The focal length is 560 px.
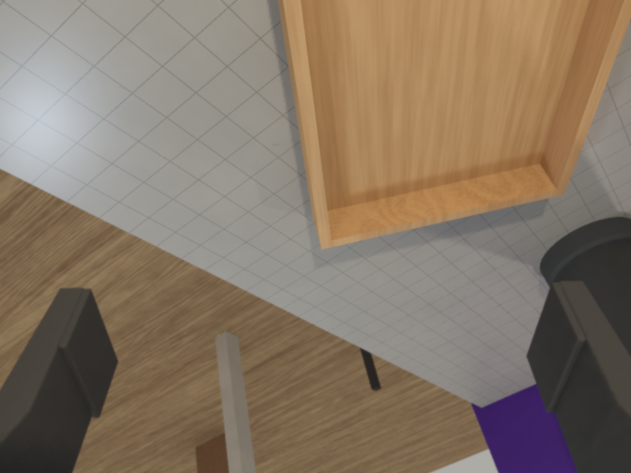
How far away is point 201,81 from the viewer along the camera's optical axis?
291mm

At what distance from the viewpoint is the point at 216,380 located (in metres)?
2.641

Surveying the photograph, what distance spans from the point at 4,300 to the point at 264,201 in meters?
1.823

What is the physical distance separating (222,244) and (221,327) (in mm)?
1947

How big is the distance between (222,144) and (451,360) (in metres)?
0.422

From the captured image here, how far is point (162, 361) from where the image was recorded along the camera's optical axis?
240.4cm

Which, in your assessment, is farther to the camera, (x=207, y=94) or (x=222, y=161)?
(x=222, y=161)

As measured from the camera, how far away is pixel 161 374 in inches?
98.10

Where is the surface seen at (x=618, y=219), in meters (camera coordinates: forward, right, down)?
(0.472, 0.254, -0.015)

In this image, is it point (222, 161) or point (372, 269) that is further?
point (372, 269)

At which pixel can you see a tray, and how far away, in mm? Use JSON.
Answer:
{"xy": [444, 92], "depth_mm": 326}

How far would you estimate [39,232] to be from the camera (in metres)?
1.665

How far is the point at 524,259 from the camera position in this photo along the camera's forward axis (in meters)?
0.497

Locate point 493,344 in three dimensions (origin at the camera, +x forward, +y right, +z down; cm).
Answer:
(62.7, 19.8, 12.1)

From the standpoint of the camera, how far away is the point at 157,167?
0.329m

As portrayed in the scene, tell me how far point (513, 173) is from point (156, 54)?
24.8cm

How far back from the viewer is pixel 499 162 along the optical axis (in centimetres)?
38.4

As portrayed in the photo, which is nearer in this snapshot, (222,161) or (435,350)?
(222,161)
